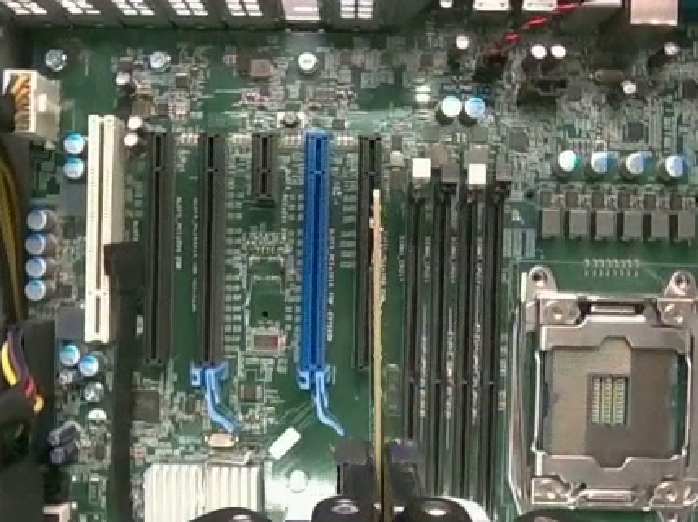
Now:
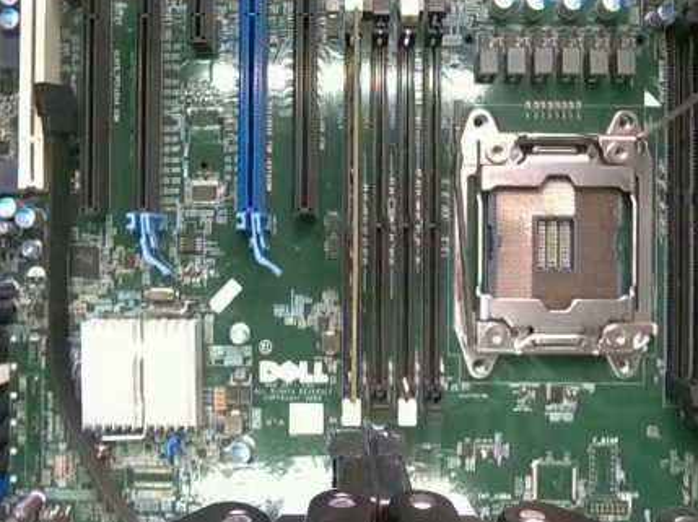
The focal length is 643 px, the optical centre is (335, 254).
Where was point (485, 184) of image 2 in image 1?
[544, 344]
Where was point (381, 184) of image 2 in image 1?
[441, 339]
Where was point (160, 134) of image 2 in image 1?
[222, 283]
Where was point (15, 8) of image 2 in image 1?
[81, 158]
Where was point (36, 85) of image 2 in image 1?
[105, 244]
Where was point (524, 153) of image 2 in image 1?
[582, 313]
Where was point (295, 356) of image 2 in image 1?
hidden
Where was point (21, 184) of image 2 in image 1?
[88, 338]
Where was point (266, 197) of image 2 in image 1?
[326, 348]
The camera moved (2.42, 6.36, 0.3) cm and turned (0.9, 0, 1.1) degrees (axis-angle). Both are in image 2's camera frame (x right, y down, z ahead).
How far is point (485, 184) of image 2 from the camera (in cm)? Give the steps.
Match in image 1: (544, 344)
Lens distortion: small
With the camera's turn undone = (544, 344) rotated by (-0.9, 0, -1.1) degrees = (546, 350)
Parallax in y = 350 − 184 = 166 px
Pixels from centre = 350 − 254 = 96 px
Depth = (focal length × move down − pixels from centre × move ahead) ÷ parallax = (643 × 6.36 − 96 × 0.3) ÷ 166 = (4089.48 − 28.8) ÷ 166 = 4060.68 ÷ 166 = 24.5 cm
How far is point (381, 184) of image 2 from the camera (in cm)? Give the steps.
Match in image 1: (441, 339)
Lens distortion: small
With the camera's turn undone = (441, 339) rotated by (-0.9, 0, -1.1) degrees = (443, 347)
Parallax in y = 347 − 184 = 163 px
Pixels from centre = 347 − 254 = 93 px
Depth = (focal length × move down − pixels from centre × move ahead) ÷ parallax = (643 × 6.36 − 93 × 0.3) ÷ 163 = (4089.48 − 27.9) ÷ 163 = 4061.58 ÷ 163 = 24.9 cm
